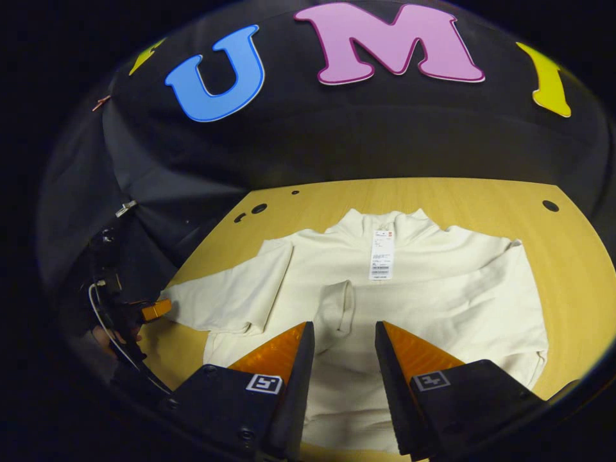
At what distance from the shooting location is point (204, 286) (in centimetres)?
40.6

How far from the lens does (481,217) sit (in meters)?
0.323

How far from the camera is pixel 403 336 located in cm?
10.8

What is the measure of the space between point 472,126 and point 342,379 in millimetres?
612

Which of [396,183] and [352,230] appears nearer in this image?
[352,230]

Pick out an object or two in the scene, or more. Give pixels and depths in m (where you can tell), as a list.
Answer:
- cream long-sleeved garment [438, 282]: 0.246 m
- wooden table [573, 269]
- white tag [382, 255]: 0.329 m

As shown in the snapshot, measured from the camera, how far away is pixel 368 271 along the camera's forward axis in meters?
0.313

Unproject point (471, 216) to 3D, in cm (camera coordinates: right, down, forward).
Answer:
(34.6, -3.9, 33.8)

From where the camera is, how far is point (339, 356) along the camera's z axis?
20.4 cm

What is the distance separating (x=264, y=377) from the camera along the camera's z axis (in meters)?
0.070

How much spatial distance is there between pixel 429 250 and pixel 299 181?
0.483 m

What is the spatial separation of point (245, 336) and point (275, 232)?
29.6 cm

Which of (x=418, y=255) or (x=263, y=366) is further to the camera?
(x=418, y=255)

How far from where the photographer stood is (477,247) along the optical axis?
0.848 feet

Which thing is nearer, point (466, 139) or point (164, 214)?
point (466, 139)

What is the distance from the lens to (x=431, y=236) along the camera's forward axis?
0.312 m

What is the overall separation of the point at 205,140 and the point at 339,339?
679 mm

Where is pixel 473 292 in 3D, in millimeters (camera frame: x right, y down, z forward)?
(217, 94, 198)
